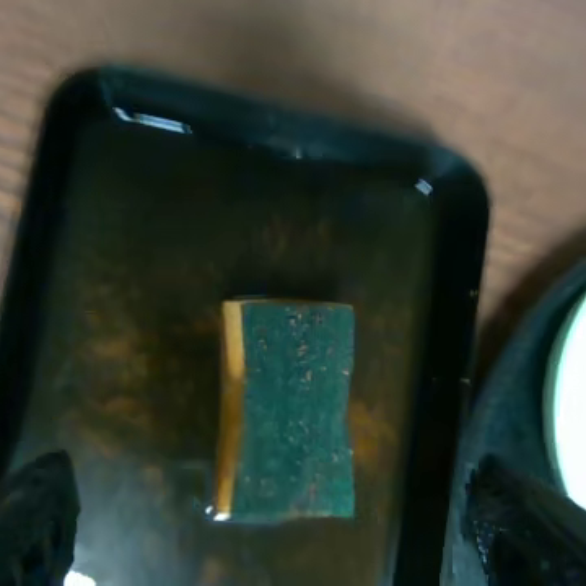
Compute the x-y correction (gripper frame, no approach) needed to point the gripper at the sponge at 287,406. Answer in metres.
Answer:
Right: 0.006 m, down: 0.063 m
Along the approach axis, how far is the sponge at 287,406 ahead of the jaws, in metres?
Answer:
0.102 m
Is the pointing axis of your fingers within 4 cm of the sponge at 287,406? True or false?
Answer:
False
